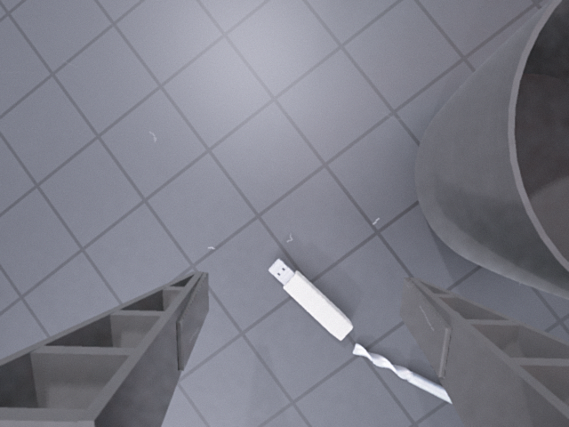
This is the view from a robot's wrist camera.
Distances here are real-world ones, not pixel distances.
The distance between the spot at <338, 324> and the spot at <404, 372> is 1.8 inches.
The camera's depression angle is 86 degrees.
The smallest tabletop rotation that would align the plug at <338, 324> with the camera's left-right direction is 43 degrees.
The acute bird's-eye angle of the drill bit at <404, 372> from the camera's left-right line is 26 degrees.
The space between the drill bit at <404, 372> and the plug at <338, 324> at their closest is 0.4 inches.
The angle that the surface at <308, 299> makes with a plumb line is 90 degrees.
